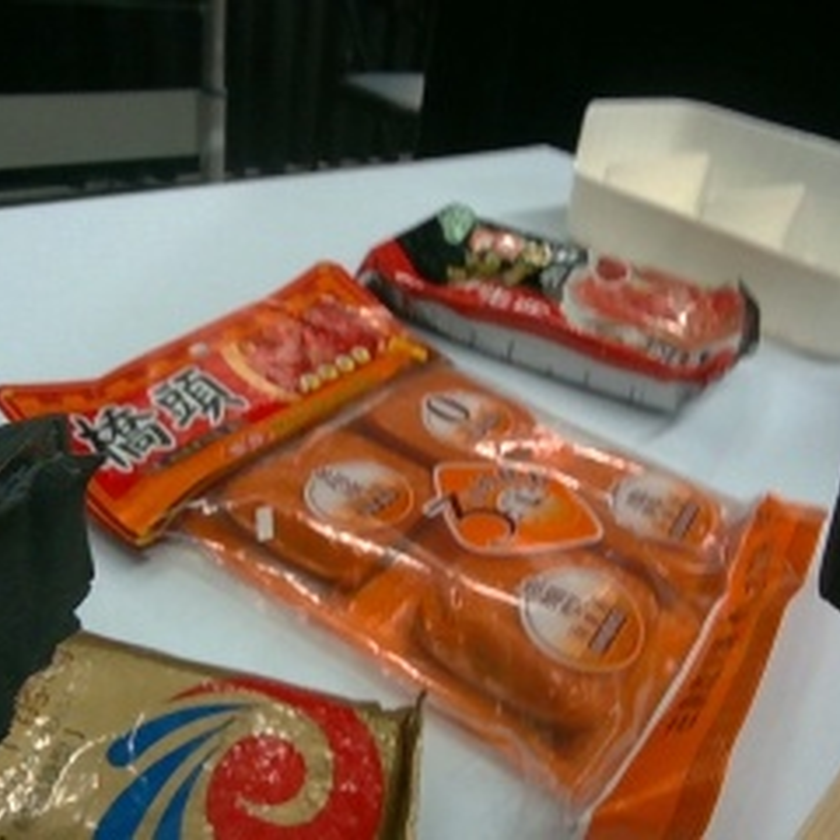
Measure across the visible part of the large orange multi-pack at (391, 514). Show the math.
True size ~ 24.7 cm
Edges: (115, 375), (749, 695)
Size in the image = sqrt((749 - 115)**2 + (695 - 375)**2) = 710 px
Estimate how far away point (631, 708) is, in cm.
20.0
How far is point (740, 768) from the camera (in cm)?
20.8
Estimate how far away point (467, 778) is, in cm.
18.6
